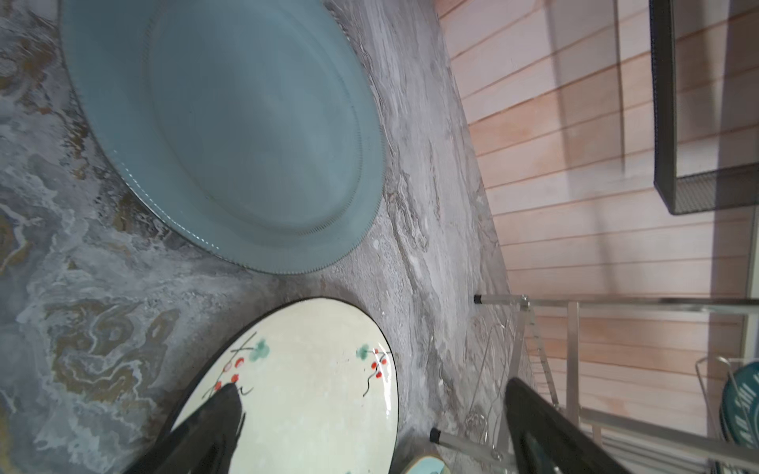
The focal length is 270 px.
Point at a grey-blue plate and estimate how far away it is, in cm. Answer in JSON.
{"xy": [230, 131], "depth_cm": 17.8}
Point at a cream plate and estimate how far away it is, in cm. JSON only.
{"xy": [313, 390], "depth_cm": 20.4}
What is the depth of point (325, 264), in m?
0.208
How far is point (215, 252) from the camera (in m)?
0.149
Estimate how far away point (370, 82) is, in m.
0.307
